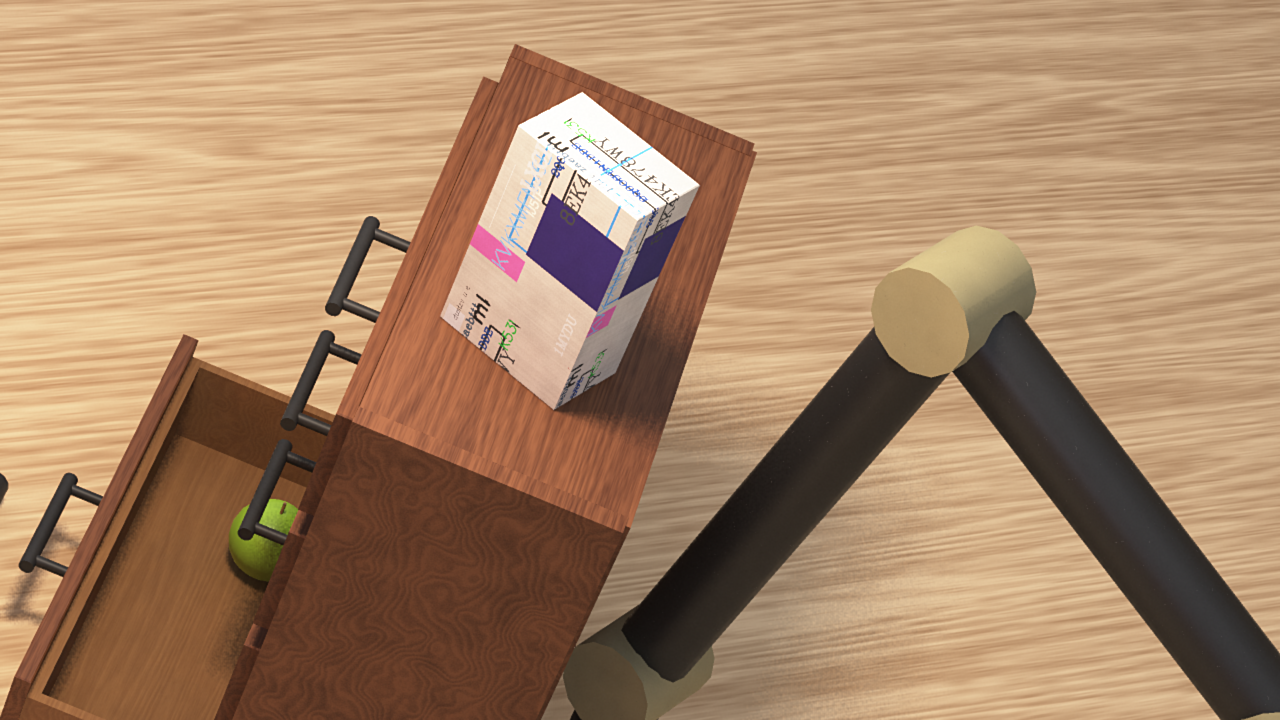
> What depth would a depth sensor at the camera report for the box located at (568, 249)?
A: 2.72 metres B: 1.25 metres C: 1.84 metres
A
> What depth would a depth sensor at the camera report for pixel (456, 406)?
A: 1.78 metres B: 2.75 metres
B
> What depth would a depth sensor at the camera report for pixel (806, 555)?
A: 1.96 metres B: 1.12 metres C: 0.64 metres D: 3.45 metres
D
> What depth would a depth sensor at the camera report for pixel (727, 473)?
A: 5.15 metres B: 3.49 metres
B
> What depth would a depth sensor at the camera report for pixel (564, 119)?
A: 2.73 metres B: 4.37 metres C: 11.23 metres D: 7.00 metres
A
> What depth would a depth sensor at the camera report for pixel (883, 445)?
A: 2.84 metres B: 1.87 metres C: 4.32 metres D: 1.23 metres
A
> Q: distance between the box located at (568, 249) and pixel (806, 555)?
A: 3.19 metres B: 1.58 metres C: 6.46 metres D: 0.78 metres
D
